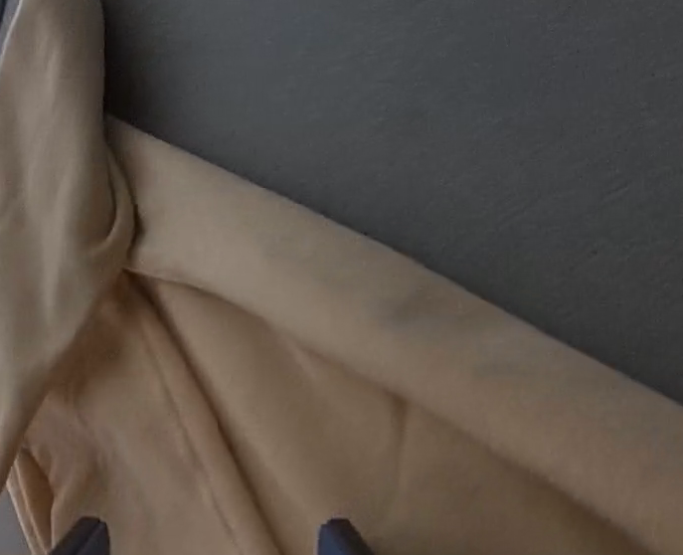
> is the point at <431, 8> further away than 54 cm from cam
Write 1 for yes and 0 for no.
0
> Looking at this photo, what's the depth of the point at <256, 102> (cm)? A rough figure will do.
Depth: 30 cm.
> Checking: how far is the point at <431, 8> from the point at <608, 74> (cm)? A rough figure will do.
approx 7 cm
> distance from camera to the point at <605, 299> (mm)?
Maybe 184 mm.
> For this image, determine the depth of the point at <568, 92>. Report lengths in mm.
Around 197 mm.
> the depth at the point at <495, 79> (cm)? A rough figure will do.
Depth: 22 cm.
